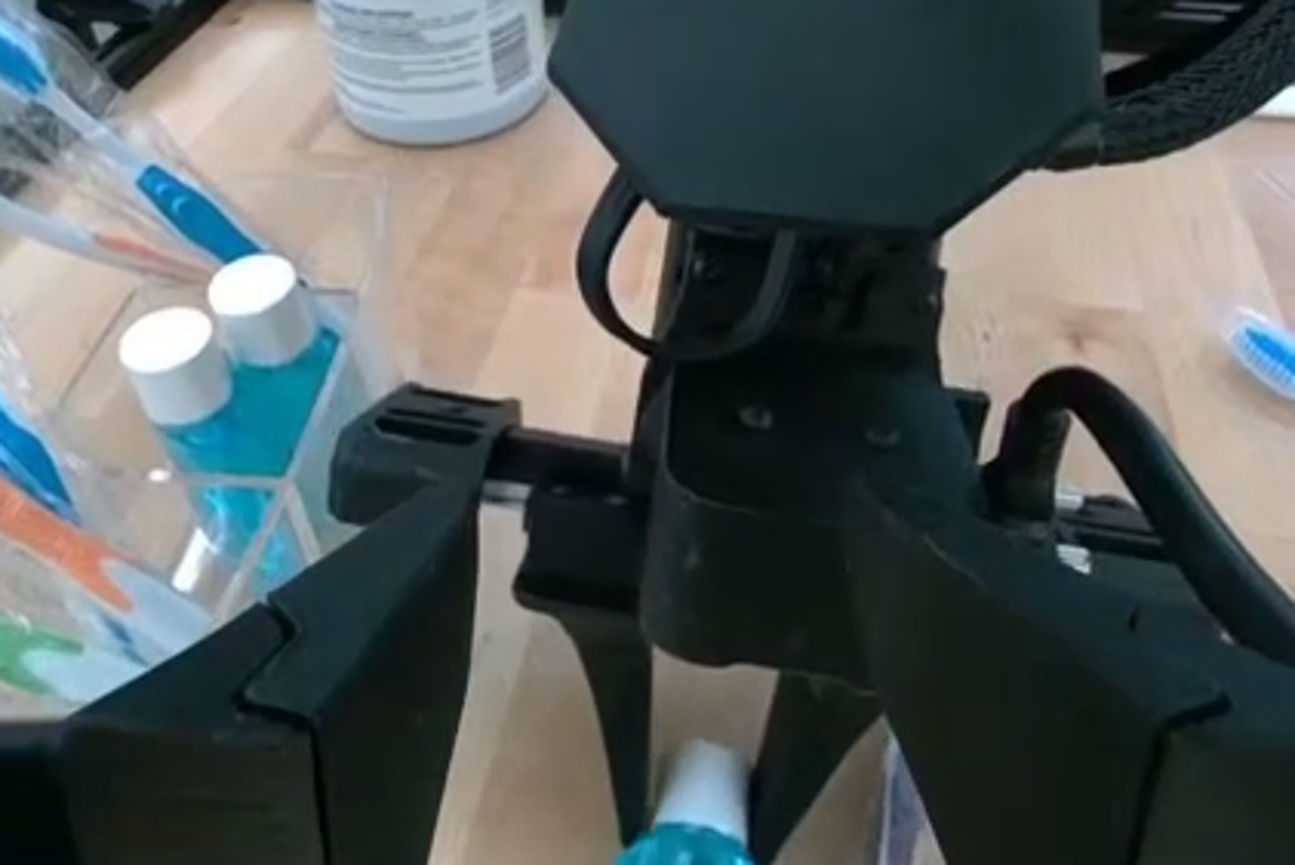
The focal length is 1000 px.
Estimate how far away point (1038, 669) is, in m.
0.070
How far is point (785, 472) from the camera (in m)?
0.152
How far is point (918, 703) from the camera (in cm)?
8.9
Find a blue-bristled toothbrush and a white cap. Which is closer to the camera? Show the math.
Blue-bristled toothbrush: pixel (1271, 352), depth ≈ 32.9 cm
White cap: pixel (170, 355), depth ≈ 23.8 cm
Depths: 23.8 < 32.9
Closer to the camera: white cap
